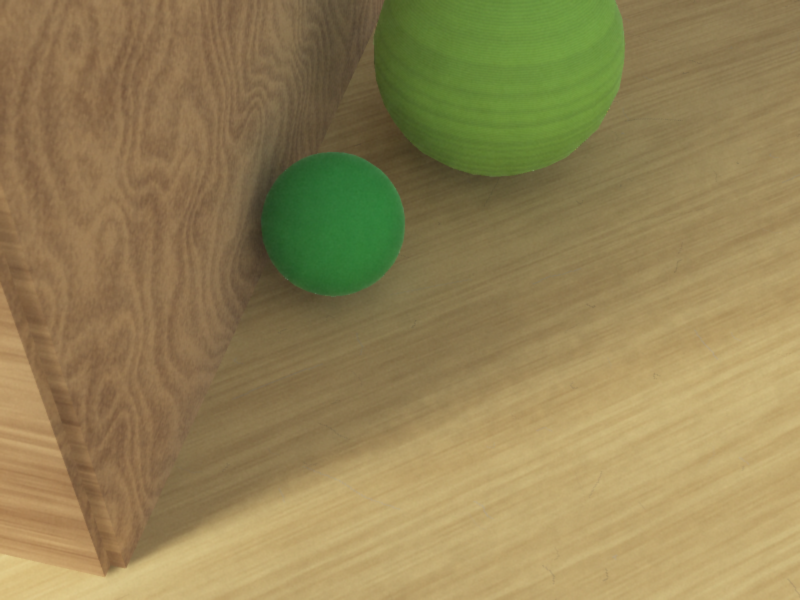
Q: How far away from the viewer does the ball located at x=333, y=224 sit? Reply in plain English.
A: Roughly 31.8 centimetres.
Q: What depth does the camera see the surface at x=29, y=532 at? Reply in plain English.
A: Approximately 27.4 centimetres.
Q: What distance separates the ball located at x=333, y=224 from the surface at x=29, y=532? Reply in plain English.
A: I'd say 11.3 centimetres.
